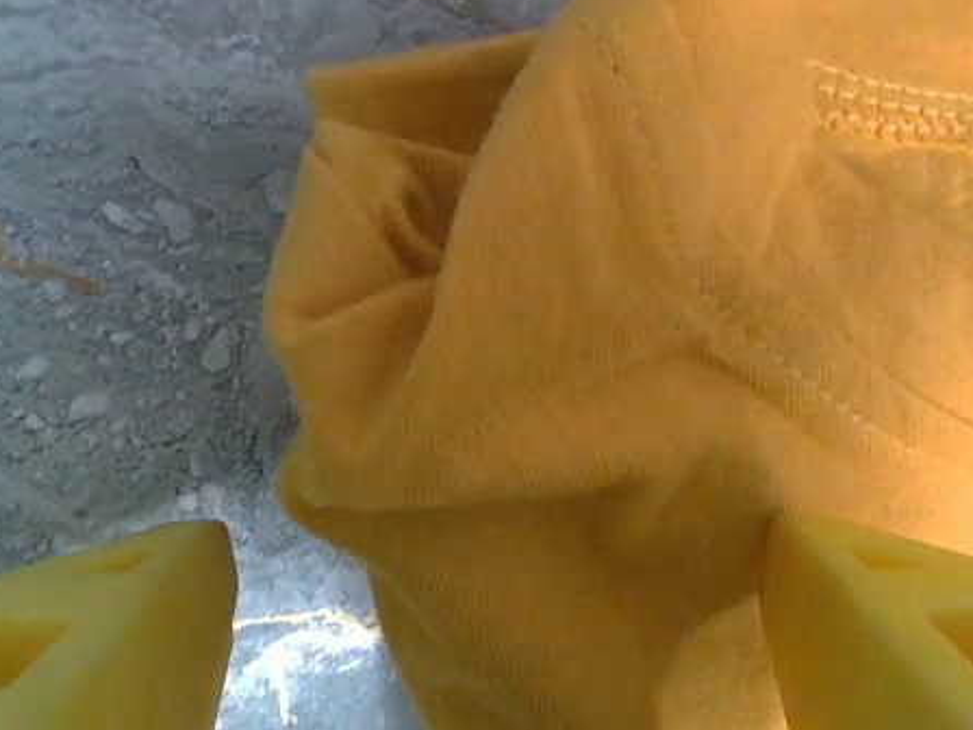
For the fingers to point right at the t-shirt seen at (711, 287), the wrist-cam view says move up.
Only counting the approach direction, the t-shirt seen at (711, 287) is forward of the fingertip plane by 0.6 cm.
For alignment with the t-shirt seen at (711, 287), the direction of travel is right.
